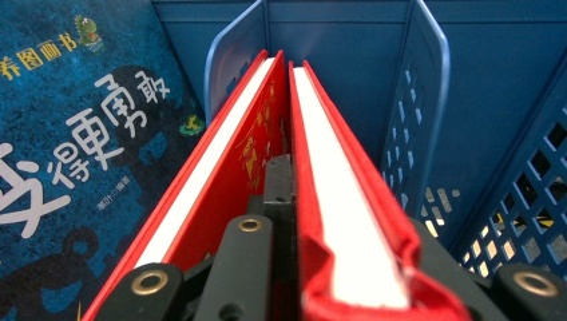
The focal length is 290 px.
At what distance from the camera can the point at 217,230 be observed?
0.085 m

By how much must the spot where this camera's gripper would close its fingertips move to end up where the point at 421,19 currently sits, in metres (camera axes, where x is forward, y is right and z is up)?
(0.014, 0.052, 0.068)

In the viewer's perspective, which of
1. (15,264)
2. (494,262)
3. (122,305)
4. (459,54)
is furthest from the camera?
(494,262)

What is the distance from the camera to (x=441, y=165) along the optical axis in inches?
8.32

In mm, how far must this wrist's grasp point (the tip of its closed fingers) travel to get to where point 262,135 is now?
30

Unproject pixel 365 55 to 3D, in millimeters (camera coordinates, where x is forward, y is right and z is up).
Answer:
(170, 49, 62)

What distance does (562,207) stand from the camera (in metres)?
0.145

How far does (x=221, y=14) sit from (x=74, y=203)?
129 mm

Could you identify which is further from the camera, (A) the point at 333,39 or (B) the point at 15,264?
(A) the point at 333,39

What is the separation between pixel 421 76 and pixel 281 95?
0.250 feet

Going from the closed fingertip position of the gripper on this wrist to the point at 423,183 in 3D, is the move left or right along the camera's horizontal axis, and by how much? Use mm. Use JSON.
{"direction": "right", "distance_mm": 42}

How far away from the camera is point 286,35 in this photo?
6.76 inches

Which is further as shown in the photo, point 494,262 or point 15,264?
point 494,262

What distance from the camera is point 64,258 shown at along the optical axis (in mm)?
127

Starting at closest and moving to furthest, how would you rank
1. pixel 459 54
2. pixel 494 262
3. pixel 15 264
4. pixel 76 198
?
1. pixel 15 264
2. pixel 76 198
3. pixel 459 54
4. pixel 494 262

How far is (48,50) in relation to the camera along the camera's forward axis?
12.2cm

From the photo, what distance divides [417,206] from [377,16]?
10.8 centimetres

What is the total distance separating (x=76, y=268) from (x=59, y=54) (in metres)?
0.096

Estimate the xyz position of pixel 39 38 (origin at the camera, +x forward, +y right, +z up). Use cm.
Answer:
(11.9, -10.0, 5.0)

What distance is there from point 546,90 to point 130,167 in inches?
9.24

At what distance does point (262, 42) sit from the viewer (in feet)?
0.550

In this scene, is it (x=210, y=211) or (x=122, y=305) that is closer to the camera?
(x=122, y=305)

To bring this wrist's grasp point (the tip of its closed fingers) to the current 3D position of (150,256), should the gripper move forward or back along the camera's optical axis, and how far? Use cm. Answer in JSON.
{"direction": "back", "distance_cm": 4.9}

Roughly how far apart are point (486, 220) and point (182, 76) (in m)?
0.243

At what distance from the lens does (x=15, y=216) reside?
0.111 m

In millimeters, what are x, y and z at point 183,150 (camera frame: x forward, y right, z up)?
(201, -68, 7)

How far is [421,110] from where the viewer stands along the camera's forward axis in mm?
118
